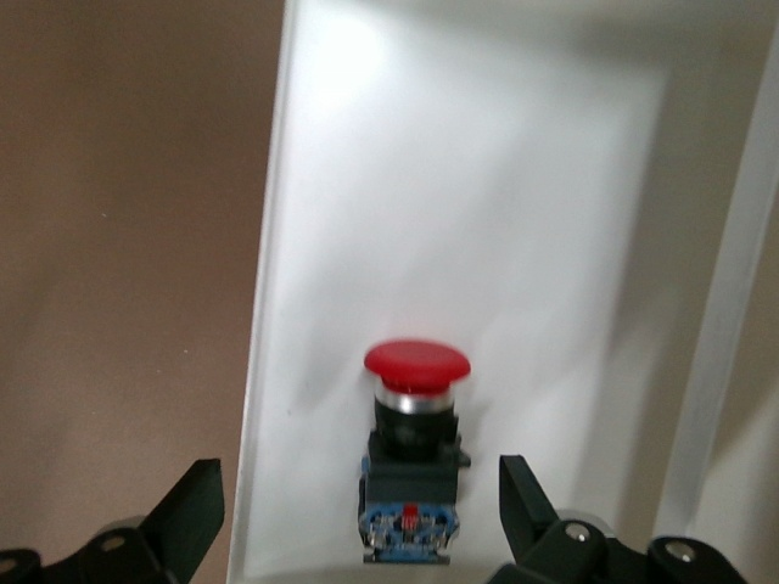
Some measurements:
Query: State the lateral offset of the red button near column 412, row 365 with respect to the gripper tips.
Result: Right: 19 mm
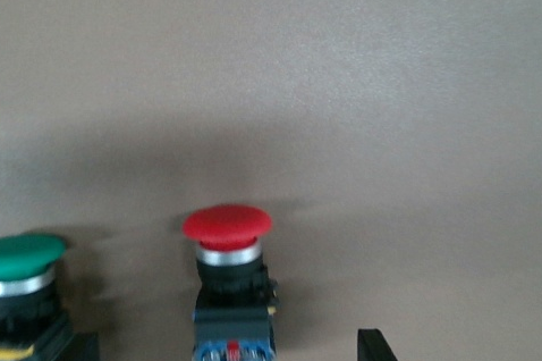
Query: State the lateral offset of the green-capped button near column 14, row 257 with respect to the gripper tips.
Result: Left: 94 mm
